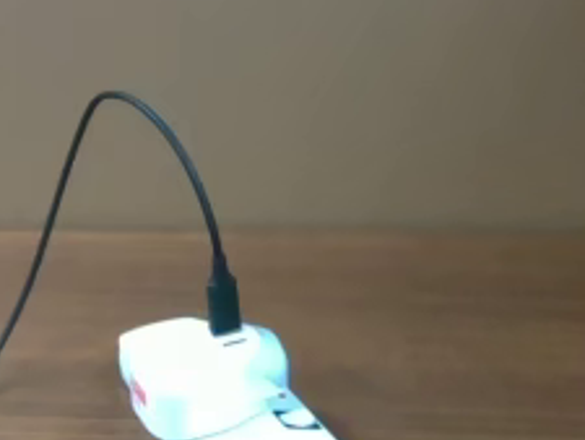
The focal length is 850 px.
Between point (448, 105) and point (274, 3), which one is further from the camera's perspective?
point (448, 105)

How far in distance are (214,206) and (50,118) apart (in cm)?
13.8

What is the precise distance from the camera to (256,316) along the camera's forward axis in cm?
52.8

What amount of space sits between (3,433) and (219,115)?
0.956 feet

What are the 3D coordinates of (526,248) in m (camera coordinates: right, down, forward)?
(0.170, 0.022, 0.633)

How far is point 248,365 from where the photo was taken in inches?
14.80

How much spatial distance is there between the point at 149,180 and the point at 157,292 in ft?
0.385

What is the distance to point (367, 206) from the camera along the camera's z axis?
654mm

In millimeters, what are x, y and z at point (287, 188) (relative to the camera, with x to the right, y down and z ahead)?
(-5, -23, 644)

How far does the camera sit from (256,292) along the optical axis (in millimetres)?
554

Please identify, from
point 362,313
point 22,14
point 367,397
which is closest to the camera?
point 367,397

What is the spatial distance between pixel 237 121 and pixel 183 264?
0.113 meters

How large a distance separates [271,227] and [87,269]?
15.0 centimetres

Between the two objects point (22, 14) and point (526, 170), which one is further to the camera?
point (526, 170)

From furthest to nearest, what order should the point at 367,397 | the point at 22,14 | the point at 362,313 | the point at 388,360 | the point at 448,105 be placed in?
the point at 448,105 → the point at 22,14 → the point at 362,313 → the point at 388,360 → the point at 367,397

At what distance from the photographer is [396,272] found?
589mm

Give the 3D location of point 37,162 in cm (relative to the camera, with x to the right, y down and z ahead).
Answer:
(-19.2, -4.3, 62.4)

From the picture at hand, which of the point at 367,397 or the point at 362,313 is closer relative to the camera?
the point at 367,397

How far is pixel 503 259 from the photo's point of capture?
0.612m

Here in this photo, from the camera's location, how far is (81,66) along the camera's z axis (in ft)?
1.960

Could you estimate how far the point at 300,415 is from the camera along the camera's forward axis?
39.3 centimetres

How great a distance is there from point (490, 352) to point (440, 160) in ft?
0.625

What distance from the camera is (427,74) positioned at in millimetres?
615
